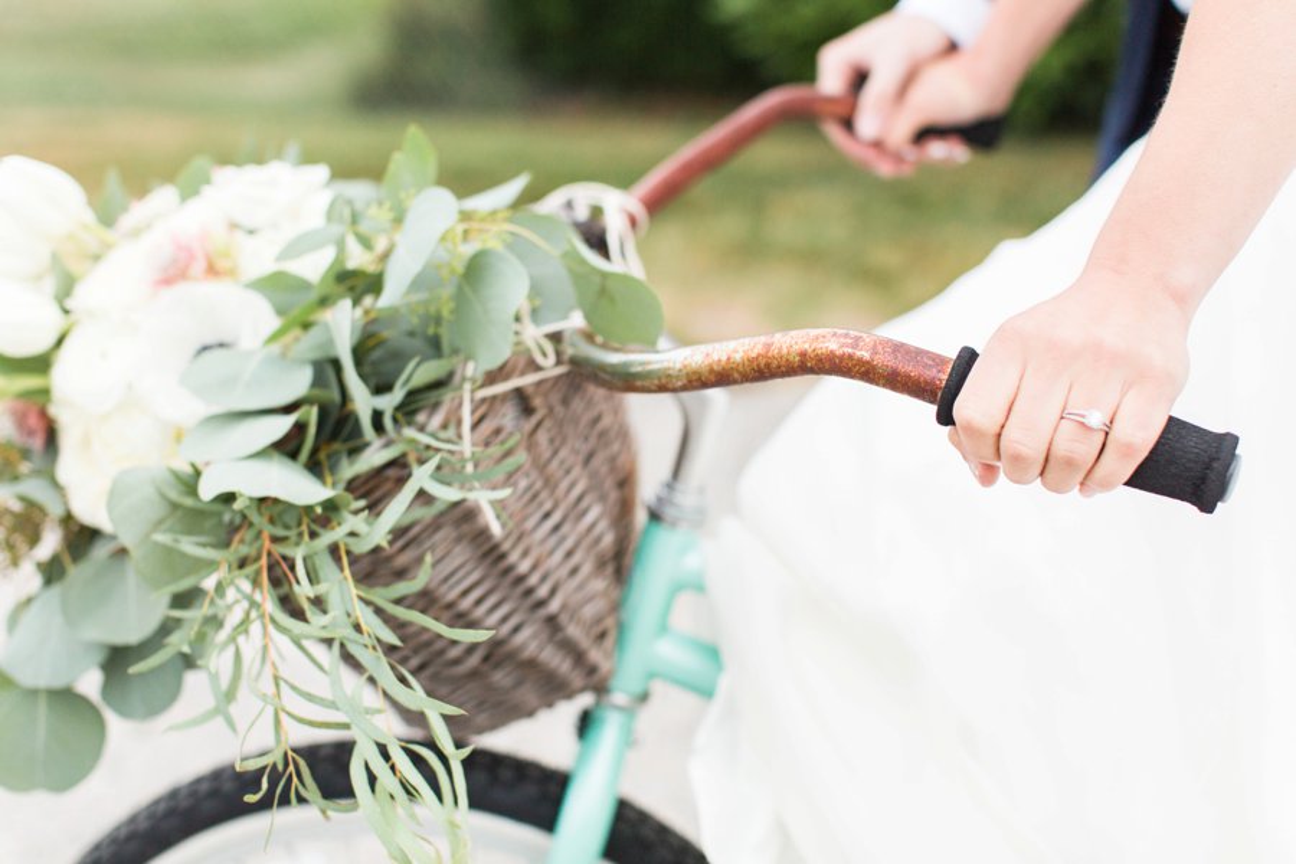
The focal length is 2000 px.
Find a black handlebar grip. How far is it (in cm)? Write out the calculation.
Location: (1167, 461)
Opposite edges: (945, 383), (1236, 478)
Span in the image = sqrt((1236 - 945)^2 + (478 - 383)^2) = 306 px
Physical span: about 13.3 cm
Depth = focal length * physical span / span in the image = 2000 * 13.3 / 306 = 86.9 cm
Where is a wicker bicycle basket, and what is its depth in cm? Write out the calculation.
Location: (526, 562)
Opposite edges: (462, 735), (578, 378)
Span in the image = sqrt((578 - 462)^2 + (735 - 378)^2) = 375 px
Physical span: about 21.0 cm
Depth = focal length * physical span / span in the image = 2000 * 21.0 / 375 = 112.0 cm
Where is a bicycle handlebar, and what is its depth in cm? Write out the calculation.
Location: (889, 370)
Opposite edges: (572, 336), (1240, 457)
Span in the image = sqrt((1240 - 572)^2 + (457 - 336)^2) = 679 px
Physical span: about 32.0 cm
Depth = focal length * physical span / span in the image = 2000 * 32.0 / 679 = 94.3 cm
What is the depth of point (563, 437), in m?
1.129
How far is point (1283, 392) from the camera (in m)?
1.026
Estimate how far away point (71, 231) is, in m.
1.107
